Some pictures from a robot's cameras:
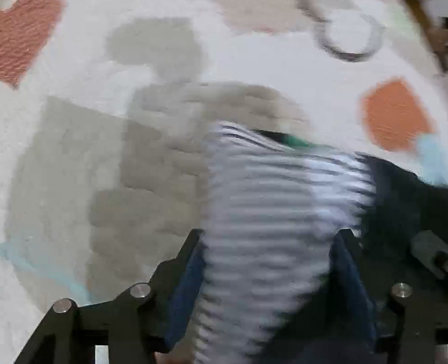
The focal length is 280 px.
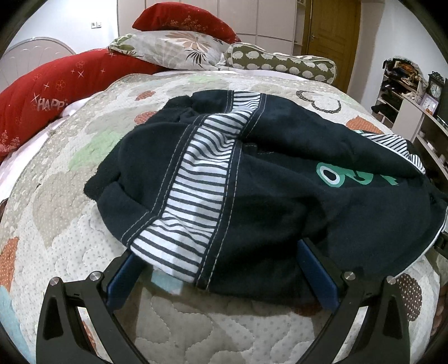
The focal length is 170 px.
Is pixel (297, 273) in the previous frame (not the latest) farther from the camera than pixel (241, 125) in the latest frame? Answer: no
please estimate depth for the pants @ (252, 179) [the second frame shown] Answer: around 12.0 centimetres
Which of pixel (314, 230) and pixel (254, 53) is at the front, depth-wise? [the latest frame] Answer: pixel (314, 230)
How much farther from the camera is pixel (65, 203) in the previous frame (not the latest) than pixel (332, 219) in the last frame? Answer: 2.1 centimetres
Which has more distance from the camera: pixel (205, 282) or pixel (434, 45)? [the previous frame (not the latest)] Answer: pixel (434, 45)
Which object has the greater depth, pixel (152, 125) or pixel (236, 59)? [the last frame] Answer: pixel (236, 59)
